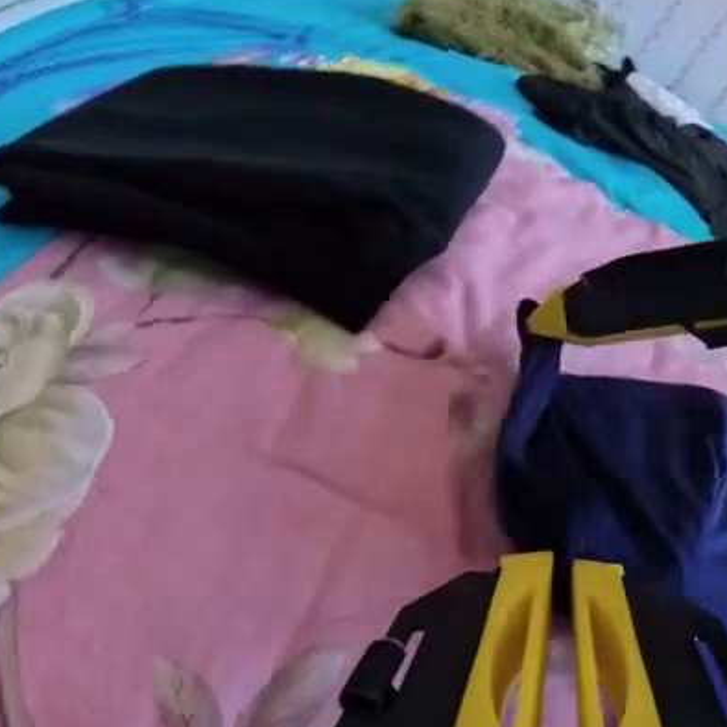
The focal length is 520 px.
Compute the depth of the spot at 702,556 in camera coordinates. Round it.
22 cm
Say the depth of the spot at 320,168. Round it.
29 cm
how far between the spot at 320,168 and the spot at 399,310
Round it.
9 cm
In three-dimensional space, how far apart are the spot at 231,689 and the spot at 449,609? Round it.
11 cm
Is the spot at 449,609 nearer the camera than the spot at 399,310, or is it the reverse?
The spot at 449,609
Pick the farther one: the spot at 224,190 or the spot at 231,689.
The spot at 224,190
